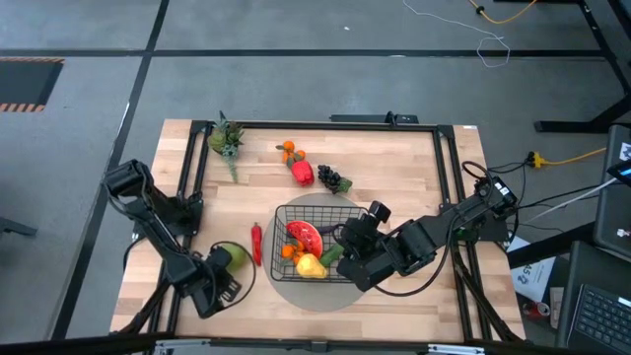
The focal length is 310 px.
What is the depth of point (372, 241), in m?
0.662
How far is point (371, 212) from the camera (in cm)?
70.8
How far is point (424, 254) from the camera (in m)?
0.544
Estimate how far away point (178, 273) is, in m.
0.709
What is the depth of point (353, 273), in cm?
60.1
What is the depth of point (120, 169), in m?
0.672
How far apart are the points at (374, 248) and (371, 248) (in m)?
0.007
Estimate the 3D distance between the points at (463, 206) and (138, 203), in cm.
65.0
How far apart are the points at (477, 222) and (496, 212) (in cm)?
27.0
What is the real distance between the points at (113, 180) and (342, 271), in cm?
52.3
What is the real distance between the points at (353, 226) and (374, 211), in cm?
8.0
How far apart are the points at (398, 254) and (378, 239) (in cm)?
8.0
